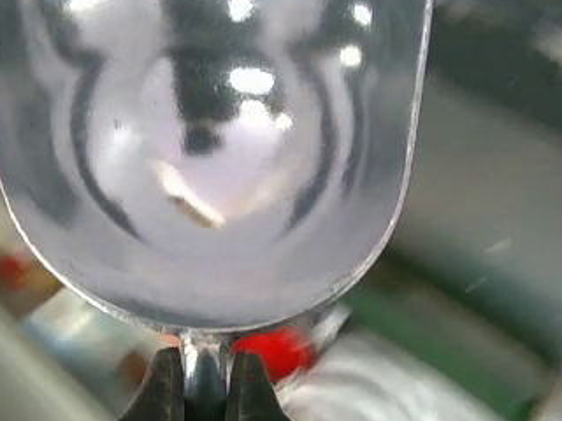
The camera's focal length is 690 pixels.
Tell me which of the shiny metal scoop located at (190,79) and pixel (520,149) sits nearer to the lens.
The shiny metal scoop located at (190,79).
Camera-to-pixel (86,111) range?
~10.8cm.
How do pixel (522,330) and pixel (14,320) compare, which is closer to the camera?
Pixel (522,330).
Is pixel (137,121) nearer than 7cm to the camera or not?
No.
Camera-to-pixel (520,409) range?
~61.2cm.
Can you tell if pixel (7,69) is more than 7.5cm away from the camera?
Yes.
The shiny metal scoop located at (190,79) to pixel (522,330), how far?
~47.2cm.
